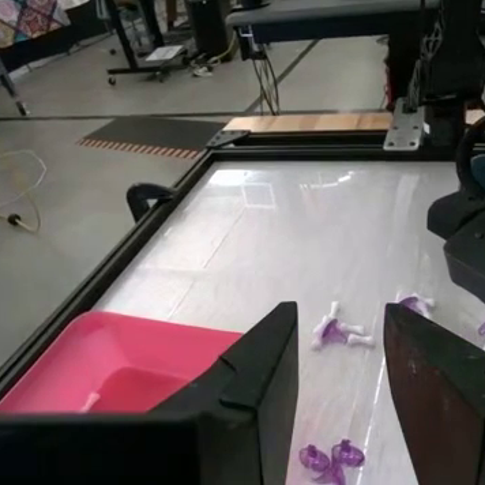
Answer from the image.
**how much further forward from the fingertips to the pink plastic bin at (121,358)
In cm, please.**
The pink plastic bin at (121,358): 25.1 cm.

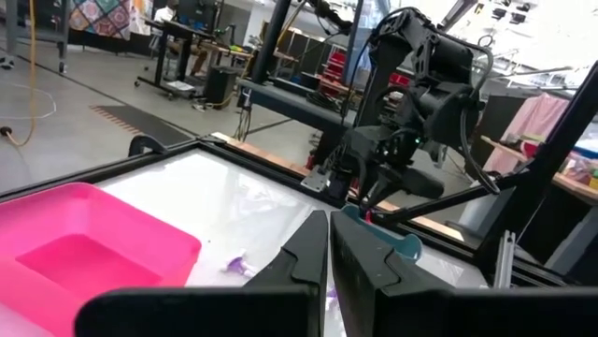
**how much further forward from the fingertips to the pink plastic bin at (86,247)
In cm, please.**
The pink plastic bin at (86,247): 21.2 cm.

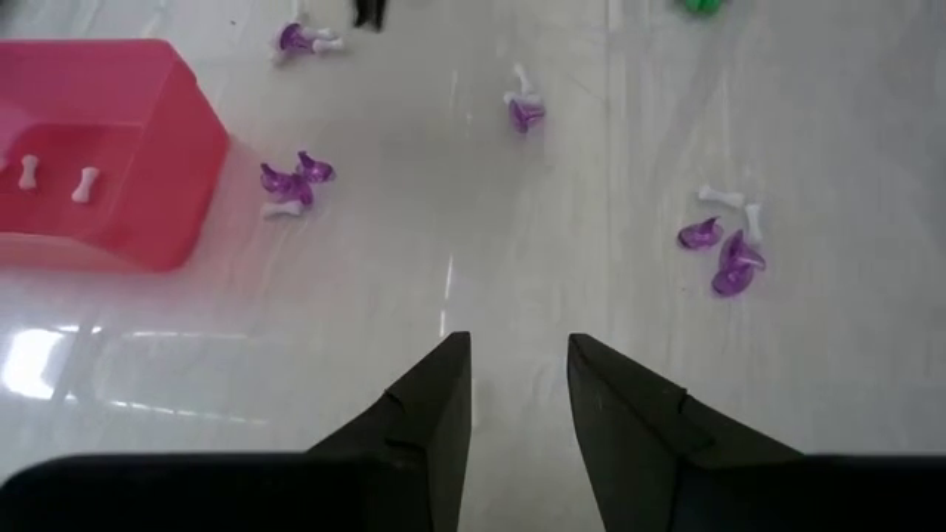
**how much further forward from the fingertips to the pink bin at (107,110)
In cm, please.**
The pink bin at (107,110): 24.3 cm.

